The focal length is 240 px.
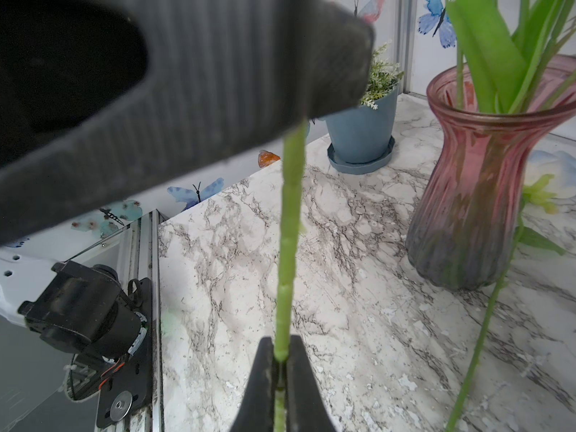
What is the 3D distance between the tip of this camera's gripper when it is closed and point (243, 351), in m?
0.261

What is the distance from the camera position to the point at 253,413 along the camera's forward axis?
0.061 meters

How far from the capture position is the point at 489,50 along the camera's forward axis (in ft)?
0.613

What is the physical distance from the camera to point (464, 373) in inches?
10.10

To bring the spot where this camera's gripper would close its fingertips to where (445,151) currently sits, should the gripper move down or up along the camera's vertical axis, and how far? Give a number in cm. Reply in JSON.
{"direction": "up", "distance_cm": 10.5}

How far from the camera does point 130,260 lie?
0.491 m

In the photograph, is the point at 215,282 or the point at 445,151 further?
the point at 215,282

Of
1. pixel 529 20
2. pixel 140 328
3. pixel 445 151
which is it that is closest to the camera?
pixel 529 20

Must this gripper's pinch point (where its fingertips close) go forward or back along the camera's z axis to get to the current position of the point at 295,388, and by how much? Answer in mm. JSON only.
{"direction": "back", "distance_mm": 26}

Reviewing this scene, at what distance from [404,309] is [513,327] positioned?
0.103 meters

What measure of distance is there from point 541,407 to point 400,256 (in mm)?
178

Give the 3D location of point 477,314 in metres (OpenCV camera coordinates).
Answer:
(0.213, 0.104, 0.288)

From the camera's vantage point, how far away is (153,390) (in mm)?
313

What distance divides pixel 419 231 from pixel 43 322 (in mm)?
426

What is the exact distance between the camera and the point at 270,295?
36.6cm

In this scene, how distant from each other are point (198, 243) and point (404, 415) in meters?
0.398

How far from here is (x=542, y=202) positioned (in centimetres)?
35.1

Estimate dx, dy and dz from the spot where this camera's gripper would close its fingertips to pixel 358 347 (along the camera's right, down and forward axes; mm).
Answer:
(88, 96, 198)

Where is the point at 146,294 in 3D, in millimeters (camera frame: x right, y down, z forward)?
(-249, 128, 409)

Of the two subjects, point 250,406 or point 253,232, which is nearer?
point 250,406

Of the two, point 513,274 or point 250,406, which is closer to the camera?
point 250,406

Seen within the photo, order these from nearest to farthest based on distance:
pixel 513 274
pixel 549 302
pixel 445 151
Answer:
1. pixel 445 151
2. pixel 549 302
3. pixel 513 274

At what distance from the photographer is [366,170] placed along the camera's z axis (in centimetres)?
48.3

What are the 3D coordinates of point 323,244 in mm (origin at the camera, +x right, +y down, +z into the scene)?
(57, 44, 402)

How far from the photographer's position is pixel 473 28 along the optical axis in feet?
0.597

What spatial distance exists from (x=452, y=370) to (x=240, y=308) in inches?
10.36

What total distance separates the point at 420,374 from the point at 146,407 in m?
0.331
